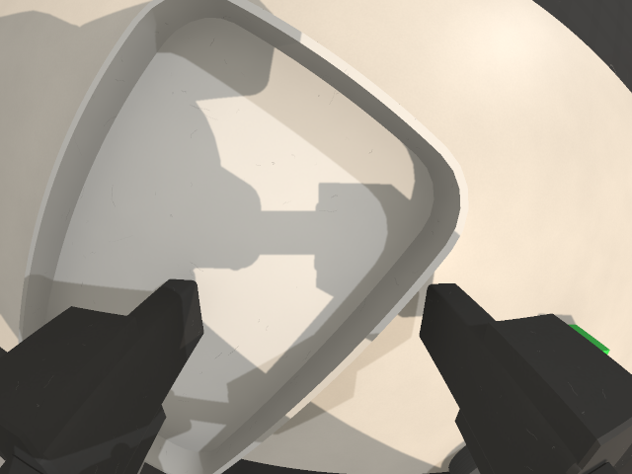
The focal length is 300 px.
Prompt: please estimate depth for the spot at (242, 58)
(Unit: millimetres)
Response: I'd estimate 82 mm.

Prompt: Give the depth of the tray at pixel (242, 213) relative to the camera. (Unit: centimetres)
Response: 9.5 cm.

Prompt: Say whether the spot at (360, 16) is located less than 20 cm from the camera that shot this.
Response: yes

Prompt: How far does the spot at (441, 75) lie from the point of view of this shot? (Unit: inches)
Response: Its depth is about 3.5 in.

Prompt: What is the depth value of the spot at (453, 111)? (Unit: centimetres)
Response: Somewhere near 9.1 cm.

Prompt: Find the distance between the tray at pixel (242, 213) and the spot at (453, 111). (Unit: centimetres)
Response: Around 8.1 cm.

